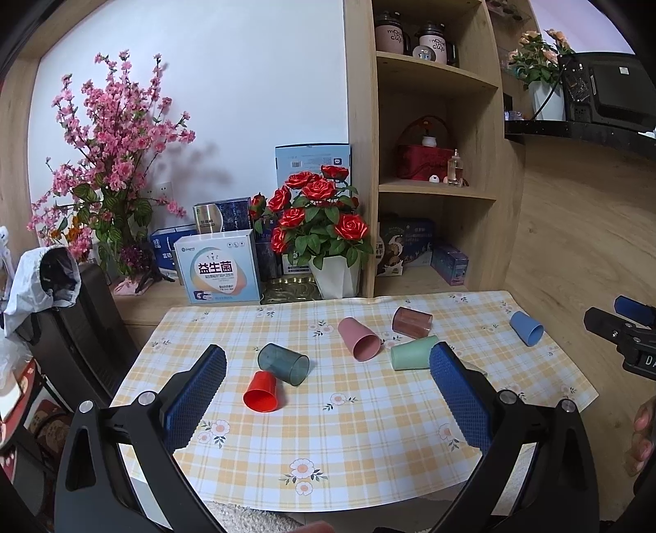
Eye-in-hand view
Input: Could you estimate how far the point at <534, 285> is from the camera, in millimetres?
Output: Approximately 625 mm
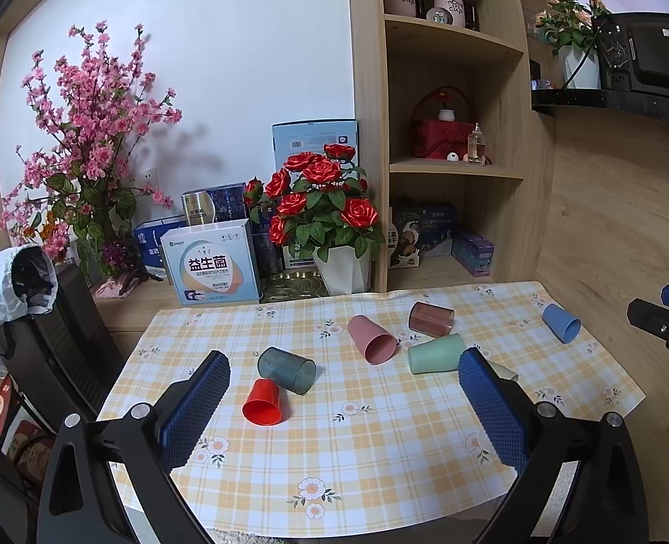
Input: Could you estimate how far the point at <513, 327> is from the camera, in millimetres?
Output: Approximately 612 mm
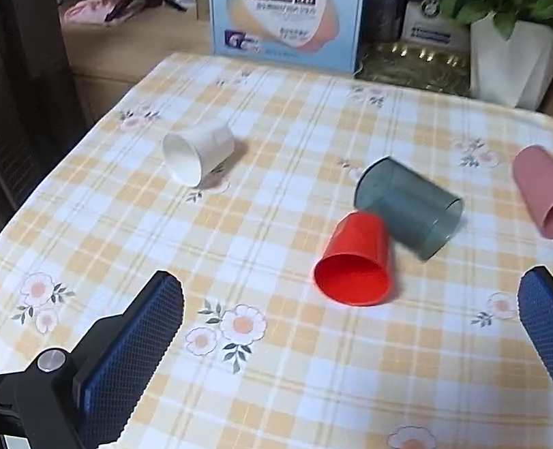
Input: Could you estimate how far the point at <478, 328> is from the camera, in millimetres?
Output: Approximately 345 mm
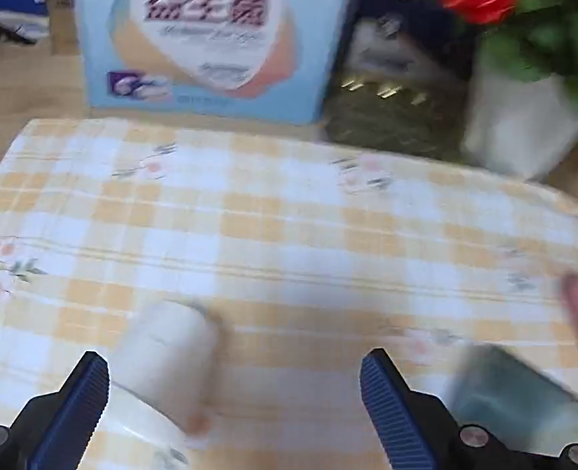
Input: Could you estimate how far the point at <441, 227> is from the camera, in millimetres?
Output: Approximately 379 mm
